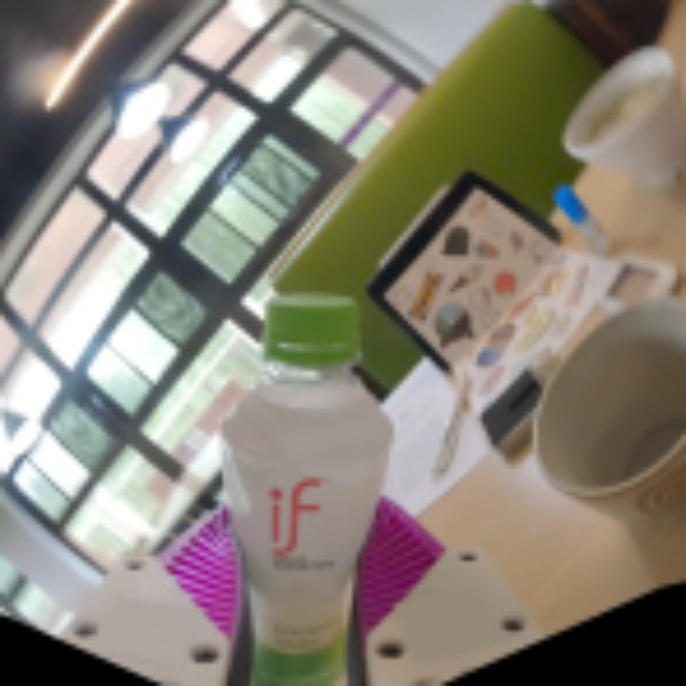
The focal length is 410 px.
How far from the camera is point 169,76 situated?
2.612 metres

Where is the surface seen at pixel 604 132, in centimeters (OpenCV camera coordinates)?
(33.1, -25.2, 36.4)

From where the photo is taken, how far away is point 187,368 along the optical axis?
304.0 centimetres

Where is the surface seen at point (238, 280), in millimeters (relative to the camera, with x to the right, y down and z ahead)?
(-782, -475, 2976)

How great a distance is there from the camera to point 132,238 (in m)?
2.839

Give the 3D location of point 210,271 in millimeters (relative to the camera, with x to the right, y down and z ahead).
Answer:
(-999, -550, 2947)

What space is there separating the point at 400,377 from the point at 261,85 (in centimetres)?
274.2

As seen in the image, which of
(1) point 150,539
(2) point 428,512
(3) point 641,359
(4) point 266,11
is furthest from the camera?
(4) point 266,11

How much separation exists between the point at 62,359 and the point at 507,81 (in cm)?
357.4

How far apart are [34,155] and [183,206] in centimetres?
132.1

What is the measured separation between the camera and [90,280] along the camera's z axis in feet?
9.288

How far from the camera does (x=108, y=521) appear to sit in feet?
9.910

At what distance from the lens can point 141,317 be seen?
2936mm

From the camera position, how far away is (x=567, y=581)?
0.579 ft

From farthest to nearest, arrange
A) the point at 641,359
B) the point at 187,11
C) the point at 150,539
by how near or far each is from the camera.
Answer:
1. the point at 187,11
2. the point at 150,539
3. the point at 641,359

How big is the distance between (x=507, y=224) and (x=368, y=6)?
8.817 ft

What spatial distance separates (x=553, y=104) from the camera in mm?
931

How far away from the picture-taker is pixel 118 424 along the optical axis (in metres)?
2.954

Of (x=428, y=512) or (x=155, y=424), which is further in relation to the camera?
(x=155, y=424)

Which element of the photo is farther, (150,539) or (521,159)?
(150,539)

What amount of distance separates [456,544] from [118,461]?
345.4 centimetres

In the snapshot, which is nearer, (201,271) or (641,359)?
(641,359)

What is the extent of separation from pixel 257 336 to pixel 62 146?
2.252m
